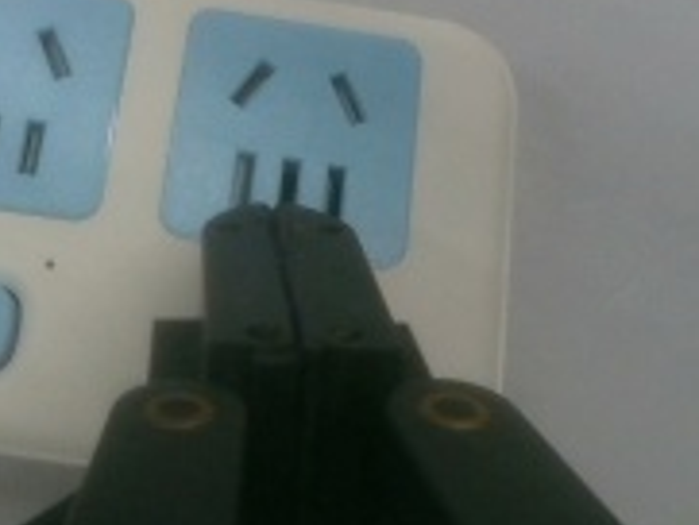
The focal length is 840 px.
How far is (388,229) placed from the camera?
0.385 feet

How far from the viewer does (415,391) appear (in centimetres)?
7.8

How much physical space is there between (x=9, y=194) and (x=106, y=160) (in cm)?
1.4

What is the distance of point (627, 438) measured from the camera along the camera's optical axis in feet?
0.504

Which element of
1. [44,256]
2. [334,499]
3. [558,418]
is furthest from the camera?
[558,418]

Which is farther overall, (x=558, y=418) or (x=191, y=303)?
(x=558, y=418)

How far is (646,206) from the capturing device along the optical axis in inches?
6.42

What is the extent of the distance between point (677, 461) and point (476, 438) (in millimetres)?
95

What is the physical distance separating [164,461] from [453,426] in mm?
25

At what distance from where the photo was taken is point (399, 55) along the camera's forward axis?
12.3cm

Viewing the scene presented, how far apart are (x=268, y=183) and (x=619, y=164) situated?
0.254 feet

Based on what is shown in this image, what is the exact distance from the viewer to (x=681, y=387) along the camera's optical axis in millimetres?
158

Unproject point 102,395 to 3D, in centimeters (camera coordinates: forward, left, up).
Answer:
(10.4, 3.2, -1.7)

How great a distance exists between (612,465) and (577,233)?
0.040m

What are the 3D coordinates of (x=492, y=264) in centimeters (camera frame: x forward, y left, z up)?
(12.0, -1.9, 0.0)

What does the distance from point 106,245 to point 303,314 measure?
0.128 ft

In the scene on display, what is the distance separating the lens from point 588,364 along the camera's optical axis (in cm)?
15.5

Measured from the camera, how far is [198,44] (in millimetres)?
116

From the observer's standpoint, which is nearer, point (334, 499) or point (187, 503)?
point (187, 503)

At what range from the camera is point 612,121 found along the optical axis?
16.5cm

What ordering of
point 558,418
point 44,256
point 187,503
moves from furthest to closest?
point 558,418 → point 44,256 → point 187,503

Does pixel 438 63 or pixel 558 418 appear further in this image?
pixel 558 418

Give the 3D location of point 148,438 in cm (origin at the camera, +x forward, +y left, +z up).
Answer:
(6.8, 1.7, -1.5)
